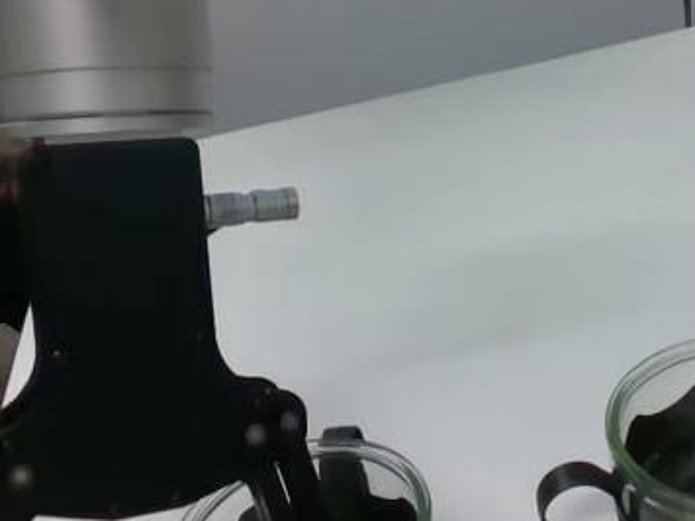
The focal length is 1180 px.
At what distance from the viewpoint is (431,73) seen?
31.06 inches

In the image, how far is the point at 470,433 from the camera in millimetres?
428

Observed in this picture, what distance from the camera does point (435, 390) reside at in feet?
1.482

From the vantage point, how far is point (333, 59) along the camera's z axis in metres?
0.789

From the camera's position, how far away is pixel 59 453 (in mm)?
286

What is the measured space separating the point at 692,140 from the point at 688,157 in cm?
1.7

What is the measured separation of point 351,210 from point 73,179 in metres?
0.312

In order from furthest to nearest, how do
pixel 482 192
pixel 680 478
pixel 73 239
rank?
pixel 482 192 → pixel 680 478 → pixel 73 239

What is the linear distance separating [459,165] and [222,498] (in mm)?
271

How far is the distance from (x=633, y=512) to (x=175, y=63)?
0.183 metres

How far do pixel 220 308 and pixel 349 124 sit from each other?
0.168 metres

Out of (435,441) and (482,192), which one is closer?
(435,441)

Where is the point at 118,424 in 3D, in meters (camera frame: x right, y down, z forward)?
(-0.053, 0.038, 0.287)

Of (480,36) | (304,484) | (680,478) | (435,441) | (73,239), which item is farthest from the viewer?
(480,36)

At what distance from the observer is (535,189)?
21.81 inches

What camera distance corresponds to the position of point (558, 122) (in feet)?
1.983

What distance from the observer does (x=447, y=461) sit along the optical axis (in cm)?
41.8

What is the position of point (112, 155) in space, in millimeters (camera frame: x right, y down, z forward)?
(-53, -24, 274)

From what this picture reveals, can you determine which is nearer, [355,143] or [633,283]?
[633,283]

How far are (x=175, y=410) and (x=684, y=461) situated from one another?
17.3cm

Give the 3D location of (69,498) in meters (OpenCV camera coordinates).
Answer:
(-0.065, 0.056, 0.289)

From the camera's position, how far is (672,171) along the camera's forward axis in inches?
21.23

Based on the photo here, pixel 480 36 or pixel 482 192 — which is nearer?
pixel 482 192
